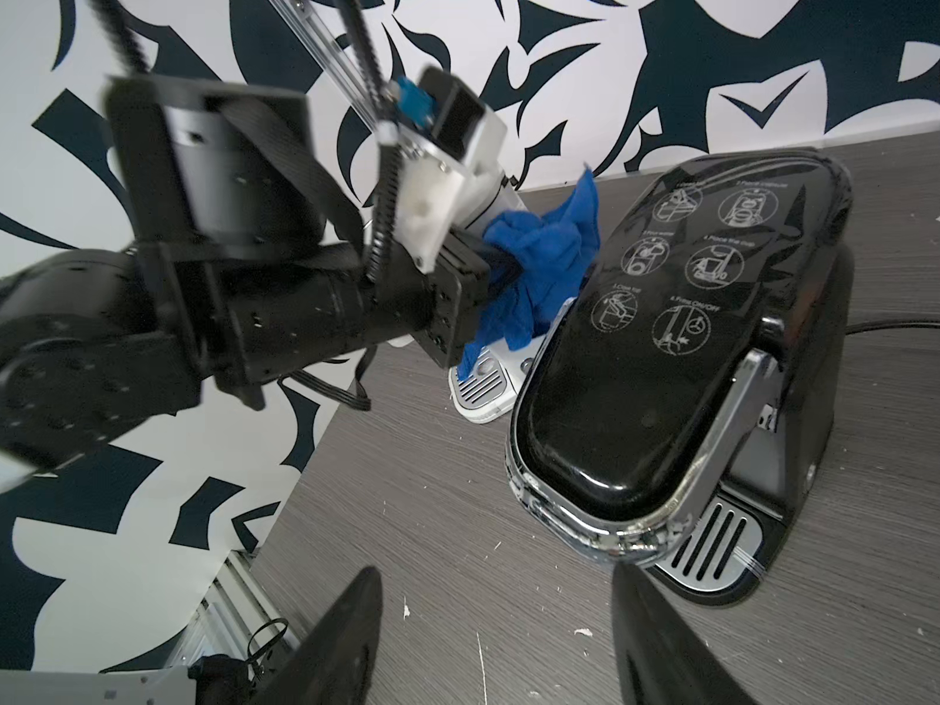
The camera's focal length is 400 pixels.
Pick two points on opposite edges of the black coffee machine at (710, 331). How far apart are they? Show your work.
Physical size: about 19.1 cm
Opposite edges: (616, 560), (785, 150)
Size in the image = sqrt((785 - 616)^2 + (560 - 150)^2) = 443 px
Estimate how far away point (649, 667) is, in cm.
7.4
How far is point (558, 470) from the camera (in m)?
0.171
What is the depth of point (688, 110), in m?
0.510
